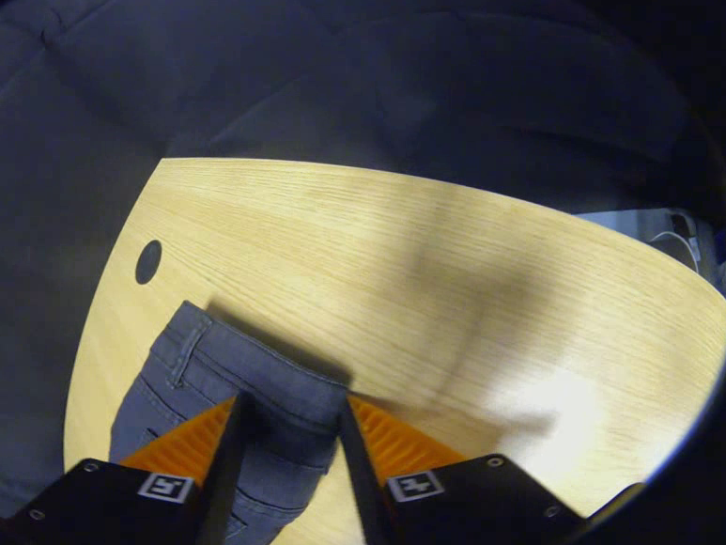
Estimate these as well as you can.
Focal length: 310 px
- At what distance from the camera does the spot at (368, 351) appear? Roughly is fine.
- 14 centimetres from the camera.
- Looking at this photo, what's the depth of the spot at (384, 473)? Roughly is fine.
- Maybe 7 centimetres.
- How much is the distance from the spot at (90, 409) to the spot at (511, 350)? Roughly is fine.
- Straight line: 48 centimetres.
- Determine whether the spot at (90, 409) or the spot at (226, 431) is closer to the camera.
- The spot at (226, 431) is closer to the camera.
